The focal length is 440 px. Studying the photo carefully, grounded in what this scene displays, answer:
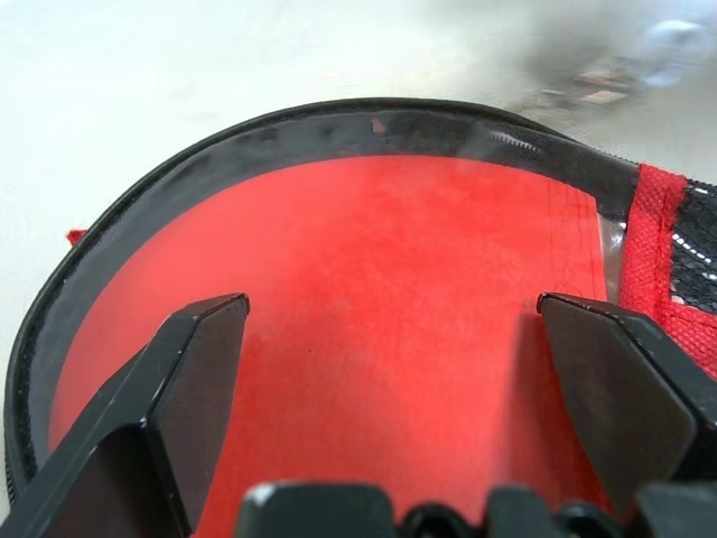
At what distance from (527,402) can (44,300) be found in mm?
128

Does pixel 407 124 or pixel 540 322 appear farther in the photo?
pixel 407 124

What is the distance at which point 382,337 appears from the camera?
10.9 cm

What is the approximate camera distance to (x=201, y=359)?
7.3cm

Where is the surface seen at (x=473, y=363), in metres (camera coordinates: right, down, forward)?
(0.027, 0.021, 0.103)

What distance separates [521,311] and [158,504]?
0.086 meters

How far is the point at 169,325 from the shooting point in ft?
0.247

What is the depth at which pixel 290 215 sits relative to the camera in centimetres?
13.5

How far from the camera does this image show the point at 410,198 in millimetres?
132

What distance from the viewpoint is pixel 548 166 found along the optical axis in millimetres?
133

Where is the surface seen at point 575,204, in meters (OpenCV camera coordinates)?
(0.061, -0.019, 0.124)

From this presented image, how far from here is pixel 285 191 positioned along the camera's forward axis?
14.1cm

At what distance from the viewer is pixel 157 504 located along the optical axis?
64 millimetres

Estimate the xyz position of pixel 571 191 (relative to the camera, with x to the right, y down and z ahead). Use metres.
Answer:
(0.062, -0.023, 0.127)

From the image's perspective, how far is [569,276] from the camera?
112 millimetres

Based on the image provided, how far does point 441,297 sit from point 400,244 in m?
0.020

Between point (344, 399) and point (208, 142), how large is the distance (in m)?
0.104

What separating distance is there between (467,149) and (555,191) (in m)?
0.030

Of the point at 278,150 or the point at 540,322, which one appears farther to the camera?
the point at 278,150

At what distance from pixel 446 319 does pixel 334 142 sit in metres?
0.075
